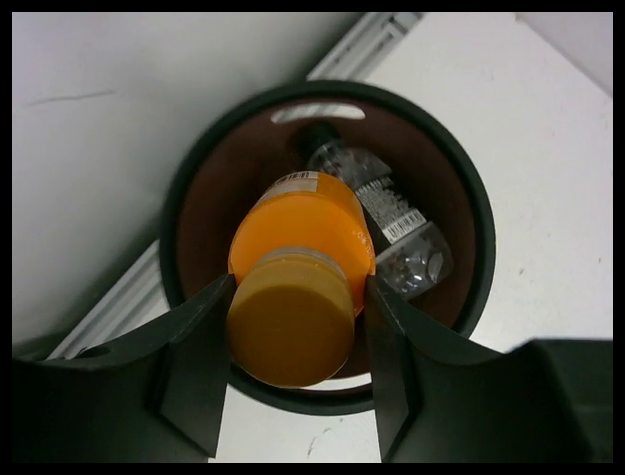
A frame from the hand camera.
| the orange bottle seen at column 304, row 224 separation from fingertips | 1in. |
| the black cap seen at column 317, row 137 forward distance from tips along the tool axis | 6in. |
